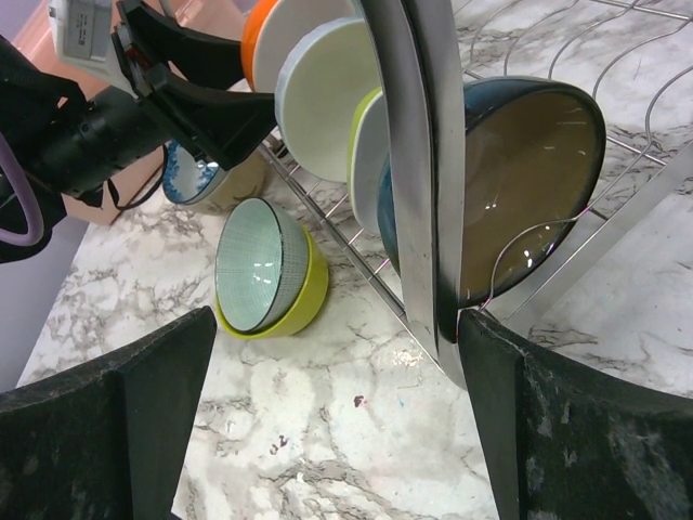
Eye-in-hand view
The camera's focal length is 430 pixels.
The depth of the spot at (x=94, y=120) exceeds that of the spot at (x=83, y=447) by 24 centimetres.
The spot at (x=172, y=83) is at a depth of 28 centimetres.
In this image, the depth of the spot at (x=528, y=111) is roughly 18 centimetres.
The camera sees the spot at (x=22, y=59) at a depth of 29 centimetres.
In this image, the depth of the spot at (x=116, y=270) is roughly 64 centimetres.
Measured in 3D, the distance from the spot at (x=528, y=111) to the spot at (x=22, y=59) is 33 centimetres.
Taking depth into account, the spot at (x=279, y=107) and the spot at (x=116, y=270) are 48 centimetres apart.
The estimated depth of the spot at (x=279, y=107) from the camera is 29 centimetres.
